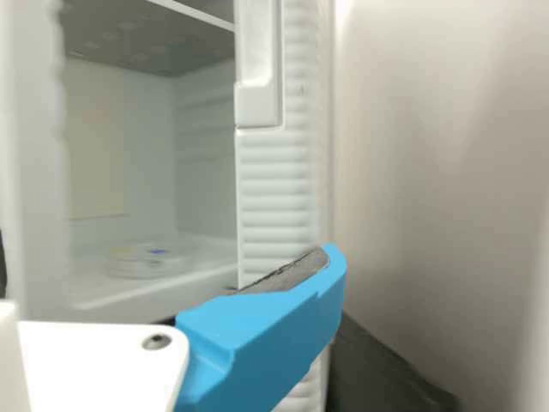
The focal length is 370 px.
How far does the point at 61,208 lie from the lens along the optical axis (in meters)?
0.30

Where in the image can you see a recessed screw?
(156, 342)

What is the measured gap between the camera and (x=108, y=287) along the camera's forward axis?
0.35m

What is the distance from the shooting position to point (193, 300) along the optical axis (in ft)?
1.28

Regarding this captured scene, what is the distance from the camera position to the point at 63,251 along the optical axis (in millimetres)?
298

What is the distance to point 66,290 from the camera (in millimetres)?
303
